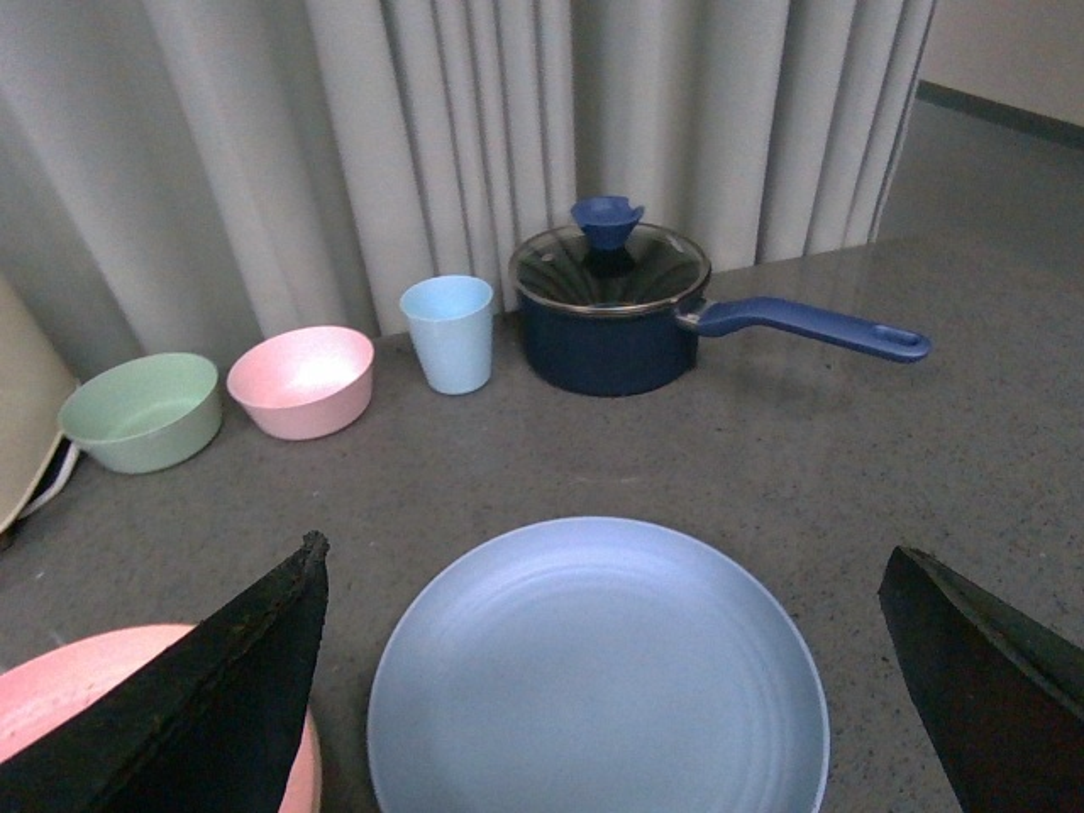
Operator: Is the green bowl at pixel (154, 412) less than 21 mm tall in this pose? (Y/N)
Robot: N.
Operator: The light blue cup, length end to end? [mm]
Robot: 104 mm.
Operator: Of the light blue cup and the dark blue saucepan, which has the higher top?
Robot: The dark blue saucepan.
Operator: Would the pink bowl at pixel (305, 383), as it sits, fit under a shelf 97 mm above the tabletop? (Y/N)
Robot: Y.
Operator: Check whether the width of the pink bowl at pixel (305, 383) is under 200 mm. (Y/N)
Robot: Y.
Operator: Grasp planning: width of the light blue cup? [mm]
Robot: 66 mm.
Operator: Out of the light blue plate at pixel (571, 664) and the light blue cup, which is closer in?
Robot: The light blue plate.
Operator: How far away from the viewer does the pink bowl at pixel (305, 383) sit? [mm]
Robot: 595 mm.
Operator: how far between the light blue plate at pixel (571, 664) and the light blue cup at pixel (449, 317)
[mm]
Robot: 336 mm.
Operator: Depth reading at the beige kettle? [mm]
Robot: 518 mm.
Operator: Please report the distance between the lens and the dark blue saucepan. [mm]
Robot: 468 mm.
